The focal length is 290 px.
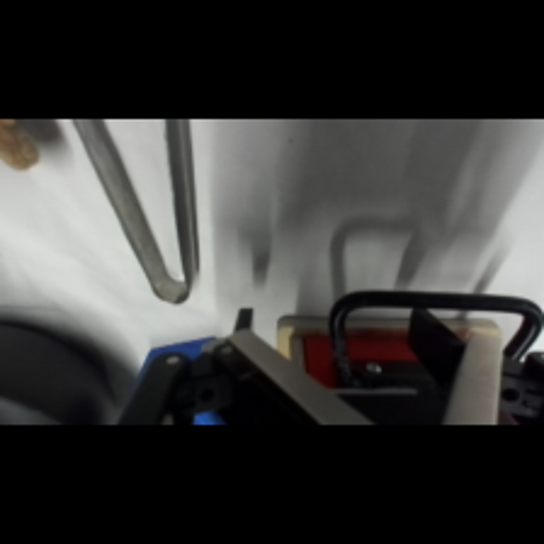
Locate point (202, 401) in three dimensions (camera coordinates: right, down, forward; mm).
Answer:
(-24, 44, 102)

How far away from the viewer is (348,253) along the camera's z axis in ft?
0.571

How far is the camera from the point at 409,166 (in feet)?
0.478

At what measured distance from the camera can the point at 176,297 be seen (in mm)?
179

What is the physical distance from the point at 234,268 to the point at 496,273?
0.160 metres

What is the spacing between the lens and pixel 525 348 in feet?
0.489

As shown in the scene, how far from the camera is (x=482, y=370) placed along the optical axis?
0.286 feet

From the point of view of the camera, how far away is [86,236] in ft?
0.565

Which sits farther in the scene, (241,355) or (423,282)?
(423,282)

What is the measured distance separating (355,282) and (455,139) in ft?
0.296

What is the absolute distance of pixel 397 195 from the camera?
0.154 m

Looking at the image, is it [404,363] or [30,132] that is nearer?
[30,132]

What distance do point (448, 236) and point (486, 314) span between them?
78 mm

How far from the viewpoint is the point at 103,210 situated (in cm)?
16.3

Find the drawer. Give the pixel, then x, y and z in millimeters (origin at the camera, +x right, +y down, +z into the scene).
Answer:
(321,360), at (30, 53, 182)

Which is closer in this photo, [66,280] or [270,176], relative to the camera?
[270,176]

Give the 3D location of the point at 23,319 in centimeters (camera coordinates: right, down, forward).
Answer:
(-17.9, 3.1, 21.1)

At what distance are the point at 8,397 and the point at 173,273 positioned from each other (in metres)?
0.106
